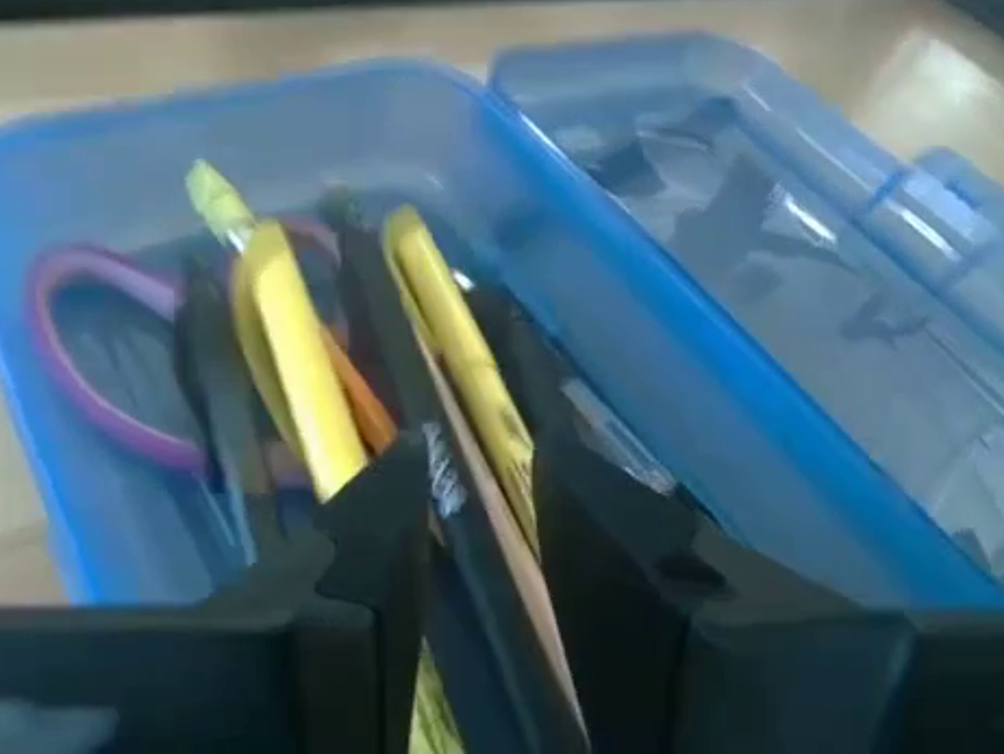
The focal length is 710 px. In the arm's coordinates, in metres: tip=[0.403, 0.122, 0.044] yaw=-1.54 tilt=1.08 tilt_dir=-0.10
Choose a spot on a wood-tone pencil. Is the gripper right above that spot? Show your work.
Wood-tone pencil: at (518, 557)
Going straight down, the gripper lands at: (442, 550)
Offset right in the image ≈ 0.014 m
Offset up in the image ≈ 0.001 m
Image right, in the arm's axes = (cos(yaw), sin(yaw)) = (cos(-1.54), sin(-1.54)) = (0.031, -1.000)
Image up, in the arm's axes = (-sin(yaw), cos(yaw)) = (1.000, 0.031)
Move = offset right * image right + offset up * image up = 0.014 * (0.031, -1.000) + 0.001 * (1.000, 0.031) = (0.001, -0.014) m
Target = tip + move = (0.403, 0.122) + (0.001, -0.014) = (0.404, 0.108) m
Length of the move = sqrt(0.001^2 + (-0.014)^2) = 0.014 m
Lined up (within 0.02 m)? 0.014 < 0.02, so yes
